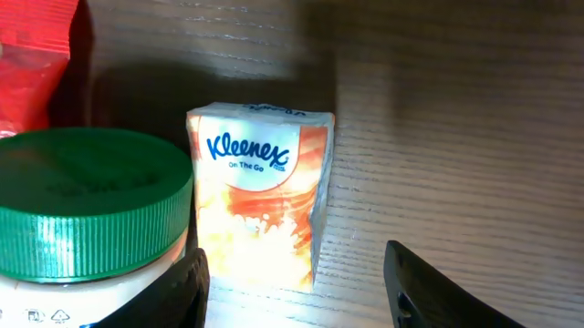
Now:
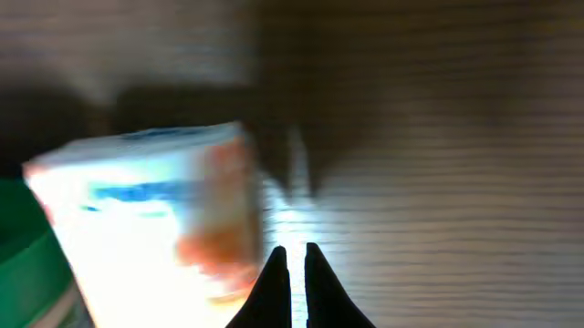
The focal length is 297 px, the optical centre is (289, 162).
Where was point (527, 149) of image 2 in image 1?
[566, 167]
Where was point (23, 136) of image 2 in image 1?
[155, 98]
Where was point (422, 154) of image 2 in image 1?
[477, 158]
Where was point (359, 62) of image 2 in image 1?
[443, 77]
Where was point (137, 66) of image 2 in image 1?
[264, 54]
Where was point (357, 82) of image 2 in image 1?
[438, 93]
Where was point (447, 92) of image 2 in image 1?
[509, 111]
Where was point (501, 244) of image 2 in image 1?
[527, 244]
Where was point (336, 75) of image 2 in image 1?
[422, 84]
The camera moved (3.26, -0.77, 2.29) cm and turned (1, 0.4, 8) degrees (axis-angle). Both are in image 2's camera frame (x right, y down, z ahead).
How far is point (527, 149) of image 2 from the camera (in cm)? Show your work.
Same point in image 1: (566, 167)
Lens distortion: small
With the camera's turn undone = (566, 167) rotated by (-1, -0.4, -8) degrees = (560, 134)
Shift in x = 560 − 527 = 33 px
Pixels from centre = 560 − 289 = 271 px
Depth = (focal length × move right − pixels from centre × move ahead) / shift = (297 × 3.26 − 271 × 2.29) / 33 = (968.22 − 620.59) / 33 = 347.63 / 33 = 10.5 cm
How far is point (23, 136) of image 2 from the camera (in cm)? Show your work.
Same point in image 1: (155, 98)
Lens distortion: small
With the camera's turn undone = (155, 98) rotated by (-1, -0.4, -8) degrees = (146, 123)
Shift in x = 146 − 23 = 123 px
Pixels from centre = 146 − 289 = -143 px
Depth = (focal length × move right − pixels from centre × move ahead) / shift = (297 × 3.26 − (-143) × 2.29) / 123 = (968.22 − (-327.47)) / 123 = 1295.69 / 123 = 10.5 cm
